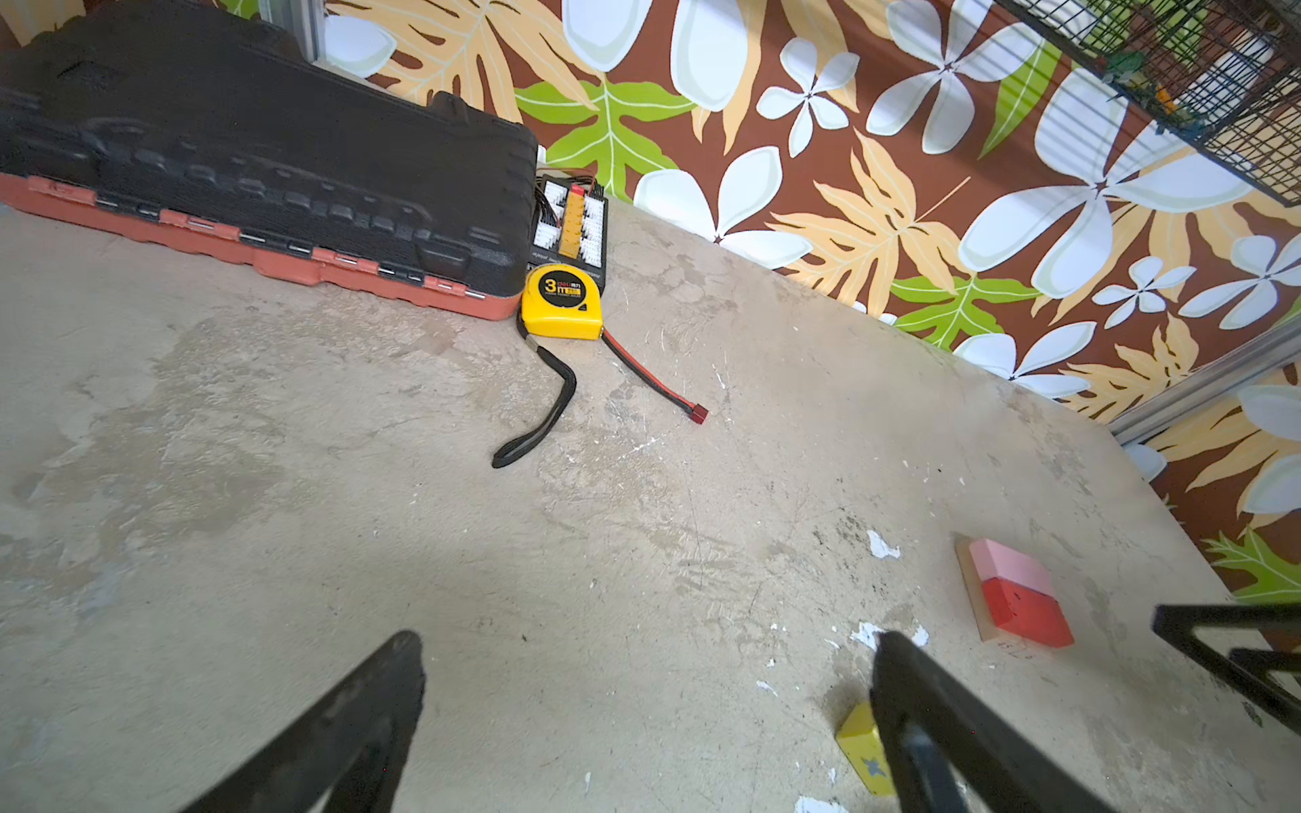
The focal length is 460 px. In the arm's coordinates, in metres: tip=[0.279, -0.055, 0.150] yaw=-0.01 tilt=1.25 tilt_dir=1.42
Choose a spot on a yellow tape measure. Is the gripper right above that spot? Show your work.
Yellow tape measure: pixel (562, 297)
Spot straight below the gripper: (509, 763)
Gap right in the picture ≈ -0.018 m, ignoring height (the point only appears right of the landing spot because of the viewpoint)
Gap up in the picture ≈ 0.253 m
Picture right, in the arm's axes = (cos(yaw), sin(yaw)) = (cos(-0.01), sin(-0.01)) = (1.000, -0.010)
Picture up, in the arm's axes = (-sin(yaw), cos(yaw)) = (0.010, 1.000)
Move = gap right * picture right + gap up * picture up = -0.018 * (1.000, -0.010) + 0.253 * (0.010, 1.000) = (-0.015, 0.253) m
New position = tip + move = (0.279, -0.055) + (-0.015, 0.253) = (0.264, 0.198) m
Distance to move = sqrt((-0.015)^2 + 0.253^2) = 0.253 m
Lined up (within 0.02 m)? 0.253 >= 0.02, so no
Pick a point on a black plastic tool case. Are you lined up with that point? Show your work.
Black plastic tool case: pixel (169, 108)
Spot straight below the gripper: (509, 763)
Gap right in the picture ≈ -0.244 m
Gap up in the picture ≈ 0.250 m
Picture right, in the arm's axes = (cos(yaw), sin(yaw)) = (cos(-0.01), sin(-0.01)) = (1.000, -0.010)
Picture up, in the arm's axes = (-sin(yaw), cos(yaw)) = (0.010, 1.000)
Move = gap right * picture right + gap up * picture up = -0.244 * (1.000, -0.010) + 0.250 * (0.010, 1.000) = (-0.241, 0.252) m
New position = tip + move = (0.279, -0.055) + (-0.241, 0.252) = (0.038, 0.197) m
Distance to move = sqrt((-0.241)^2 + 0.252^2) = 0.349 m
Lined up (within 0.02 m)? 0.349 >= 0.02, so no
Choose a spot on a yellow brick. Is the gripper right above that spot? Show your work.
Yellow brick: pixel (856, 738)
Spot straight below the gripper: (509, 763)
Gap right in the picture ≈ 0.172 m
Gap up in the picture ≈ 0.014 m
Picture right, in the arm's axes = (cos(yaw), sin(yaw)) = (cos(-0.01), sin(-0.01)) = (1.000, -0.010)
Picture up, in the arm's axes = (-sin(yaw), cos(yaw)) = (0.010, 1.000)
Move = gap right * picture right + gap up * picture up = 0.172 * (1.000, -0.010) + 0.014 * (0.010, 1.000) = (0.172, 0.012) m
New position = tip + move = (0.279, -0.055) + (0.172, 0.012) = (0.451, -0.043) m
Distance to move = sqrt(0.172^2 + 0.012^2) = 0.172 m
Lined up (within 0.02 m)? 0.172 >= 0.02, so no
